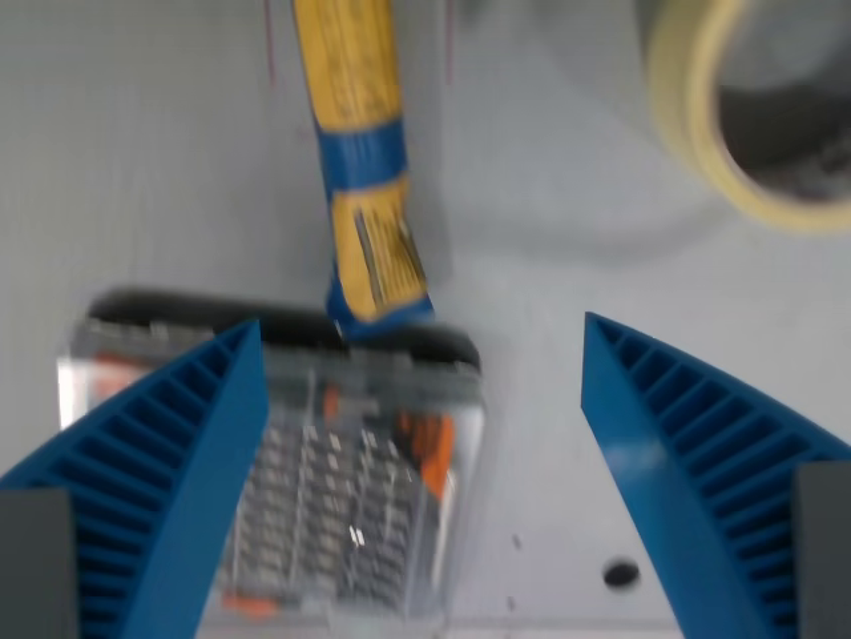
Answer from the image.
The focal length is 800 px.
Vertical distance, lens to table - 12.3 in
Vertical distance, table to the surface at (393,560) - 0.8 in
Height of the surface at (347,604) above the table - 0.8 in
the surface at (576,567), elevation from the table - 0.0 in
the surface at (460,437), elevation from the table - 0.9 in
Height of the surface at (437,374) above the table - 0.6 in
